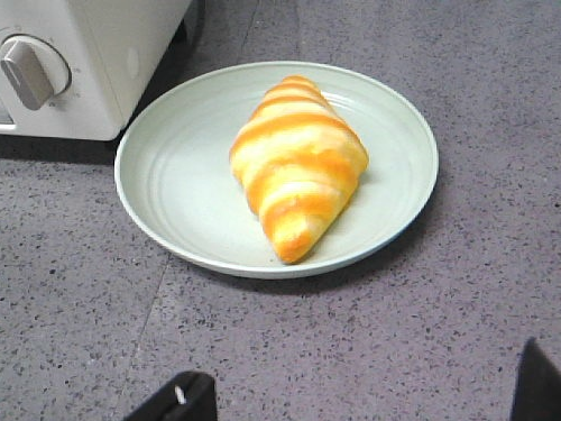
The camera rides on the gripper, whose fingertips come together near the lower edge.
EE-frame vertical error the bread (cm): 1.2 up
the plate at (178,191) approach depth from fingertips (cm): 24.2
the bread z-depth (cm): 31.3
